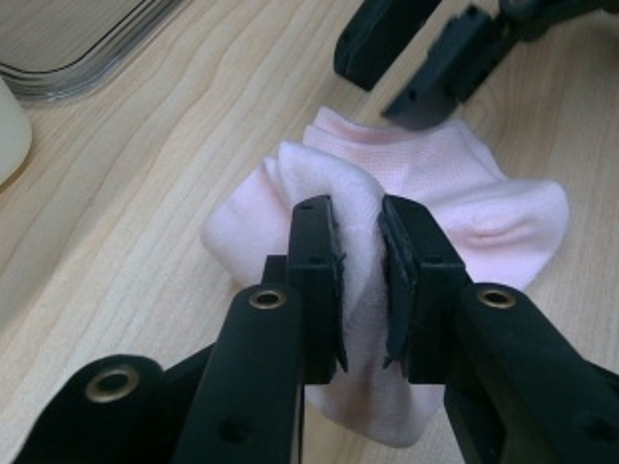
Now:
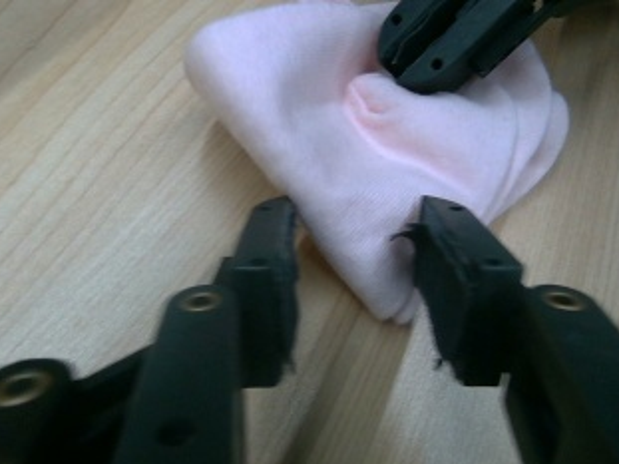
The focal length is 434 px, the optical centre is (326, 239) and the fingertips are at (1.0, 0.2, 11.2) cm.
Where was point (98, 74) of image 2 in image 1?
[142, 220]
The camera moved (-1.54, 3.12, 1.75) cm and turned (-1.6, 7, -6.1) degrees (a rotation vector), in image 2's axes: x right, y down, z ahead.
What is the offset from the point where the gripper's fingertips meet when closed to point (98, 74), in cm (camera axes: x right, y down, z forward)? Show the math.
Same point in image 1: (142, 220)
Lens distortion: small
Corrected for the turn = (142, 220) rotated by (1.6, -7, 6.1) degrees = (79, 183)
Shift in y = 183 - 74 = 109 px
Pixels from centre = 183 - 239 = -56 px
Depth = (focal length × move down - pixels from centre × move ahead) / shift = (434 × 3.12 - (-56) × 1.75) / 109 = (1354.08 - (-98)) / 109 = 1452.08 / 109 = 13.3 cm
Right of the camera = (x - centre x) × depth / focal length = (98 - 326) × 13.3 / 434 = -7.0 cm
Down from the camera = (y - centre y) × depth / focal length = (74 - 239) × 13.3 / 434 = -5.1 cm
Offset = (right, down, depth) - fingertips = (-7.0, -5.1, 13.3) - (1.0, 0.2, 11.2) = (-8.0, -5.3, 2.1) cm
Between the fingers? no
